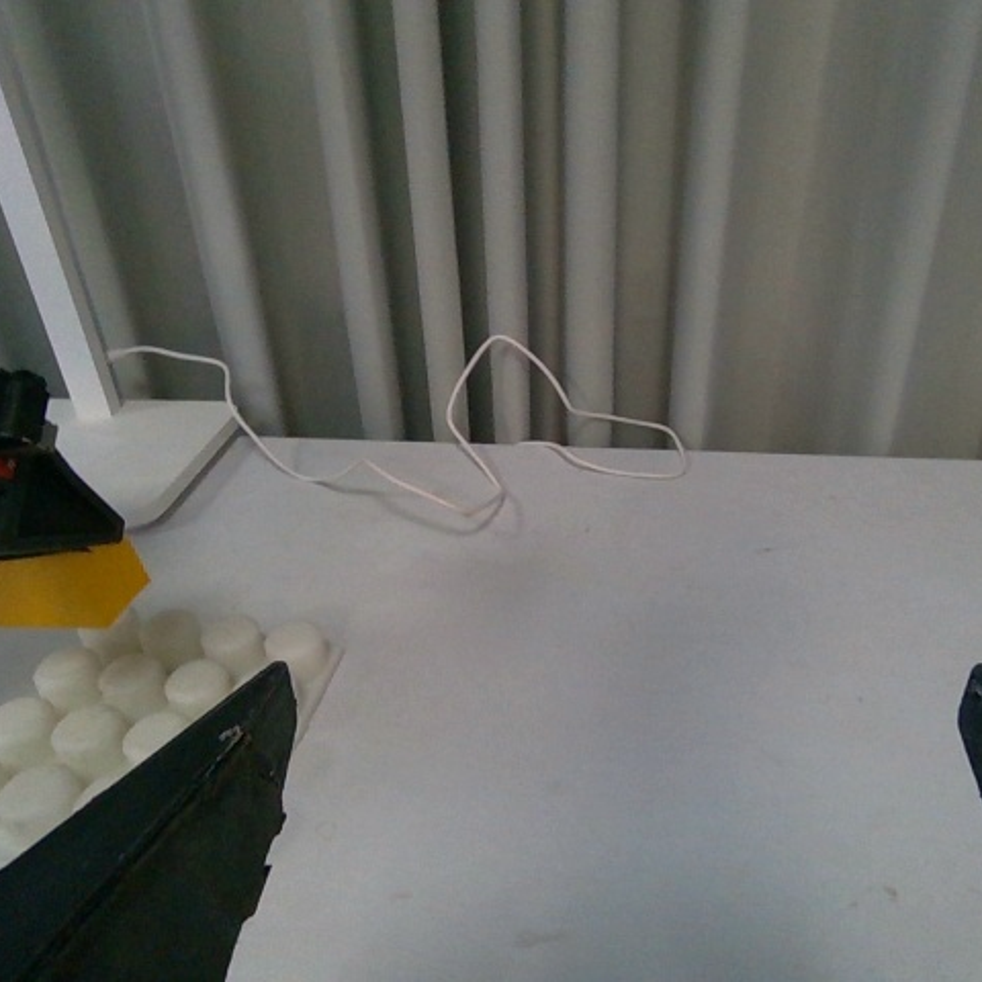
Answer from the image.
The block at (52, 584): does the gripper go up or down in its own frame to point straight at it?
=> down
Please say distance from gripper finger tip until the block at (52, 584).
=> around 27.5 cm
